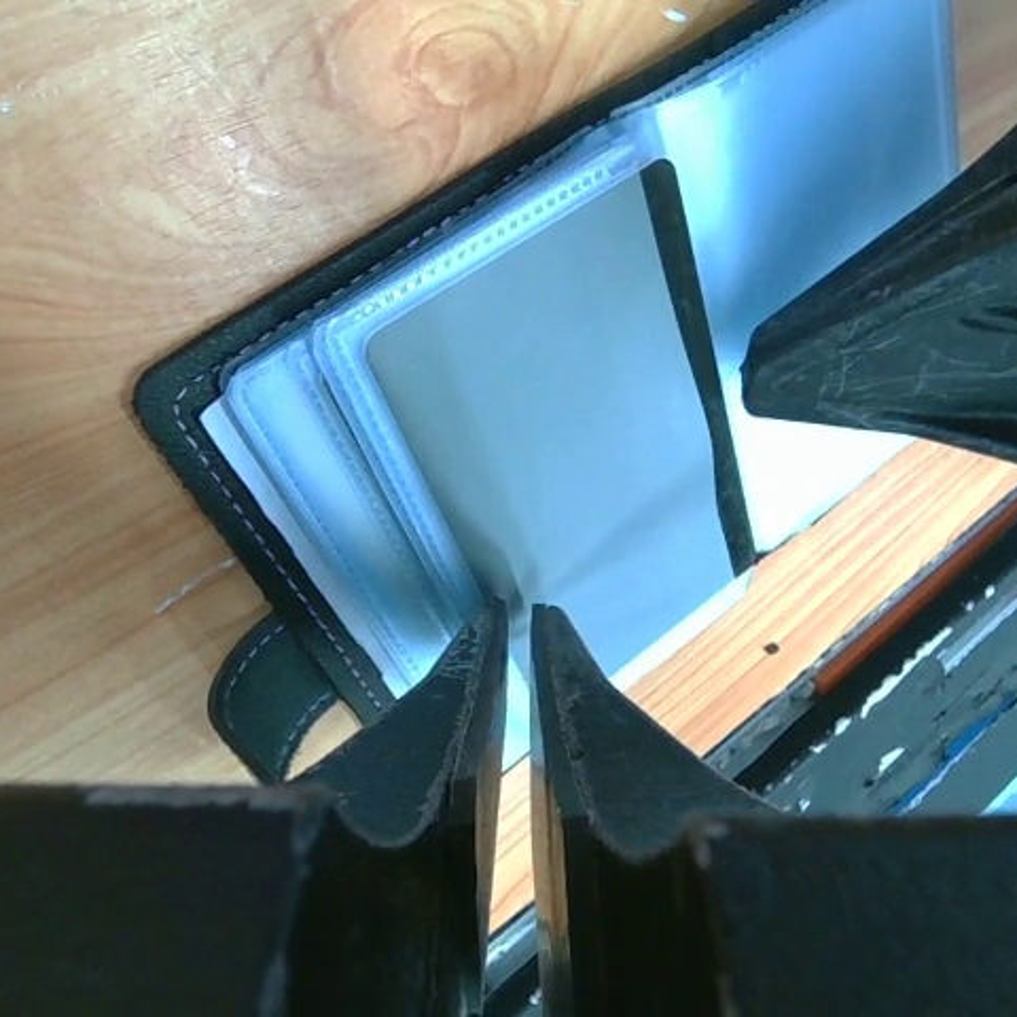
estimated depth of the black bifold card holder:
0.134m
the black strap at column 272, row 693 width estimate:
0.018m
the black strap at column 272, row 693 z distance from camera:
0.141m
